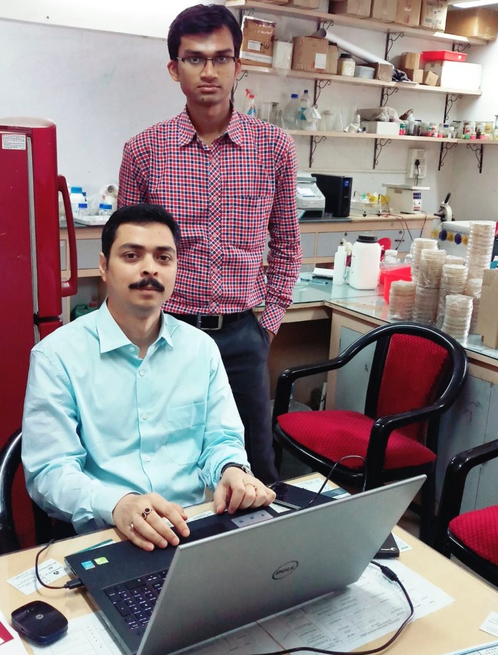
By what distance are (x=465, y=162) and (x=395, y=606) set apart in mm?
5988

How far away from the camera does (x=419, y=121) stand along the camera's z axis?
6.04 meters

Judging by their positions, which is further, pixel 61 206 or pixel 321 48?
pixel 321 48

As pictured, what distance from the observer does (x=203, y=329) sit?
2176mm

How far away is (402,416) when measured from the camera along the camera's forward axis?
2115 mm

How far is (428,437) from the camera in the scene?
7.82 ft

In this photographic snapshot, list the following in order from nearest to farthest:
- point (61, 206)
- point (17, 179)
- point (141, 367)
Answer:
point (141, 367) < point (17, 179) < point (61, 206)

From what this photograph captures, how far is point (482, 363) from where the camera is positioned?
234 cm

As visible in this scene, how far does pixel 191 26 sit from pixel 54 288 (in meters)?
0.89

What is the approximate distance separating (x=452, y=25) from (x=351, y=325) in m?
4.42

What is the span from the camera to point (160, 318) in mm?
1532

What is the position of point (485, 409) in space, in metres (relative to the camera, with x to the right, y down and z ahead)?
(0.82, 0.28, 2.35)

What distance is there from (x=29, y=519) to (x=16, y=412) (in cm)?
34

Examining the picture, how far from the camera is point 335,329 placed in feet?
9.53

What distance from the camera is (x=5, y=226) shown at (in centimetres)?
204

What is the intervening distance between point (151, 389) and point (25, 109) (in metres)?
3.33

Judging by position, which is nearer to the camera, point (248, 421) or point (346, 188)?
point (248, 421)

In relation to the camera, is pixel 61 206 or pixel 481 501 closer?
pixel 481 501

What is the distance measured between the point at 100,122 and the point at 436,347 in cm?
306

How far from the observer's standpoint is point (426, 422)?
240 cm

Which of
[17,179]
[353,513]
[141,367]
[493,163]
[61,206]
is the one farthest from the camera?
[493,163]

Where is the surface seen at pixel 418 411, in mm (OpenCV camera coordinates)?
(532, 264, 2137)

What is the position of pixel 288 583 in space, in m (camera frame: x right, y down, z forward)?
(0.05, 0.35, 0.94)
